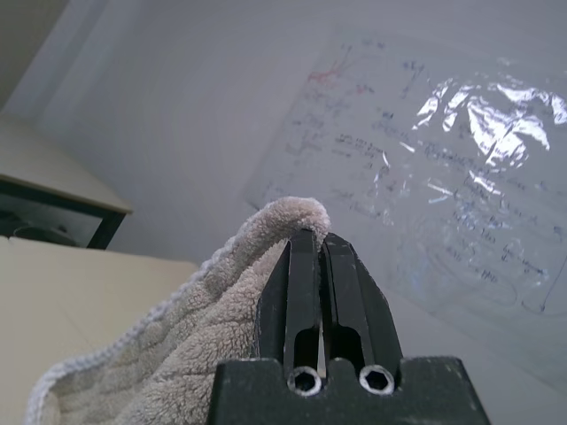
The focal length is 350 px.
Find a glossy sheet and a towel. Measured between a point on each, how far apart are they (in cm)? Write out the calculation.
Glossy sheet: at (430, 148), depth ~ 124.6 cm
Towel: at (204, 331), depth ~ 12.6 cm
Offset in the image plane ~ 63.4 cm
Depth offset = 124.6 - 12.6 = 112.0 cm
Distance = sqrt(offset in the image plane**2 + depth offset**2) = sqrt(63.4**2 + 112.0**2) = 128.7 cm
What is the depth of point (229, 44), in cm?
169.7
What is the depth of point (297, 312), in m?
0.09
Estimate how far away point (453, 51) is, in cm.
127.5
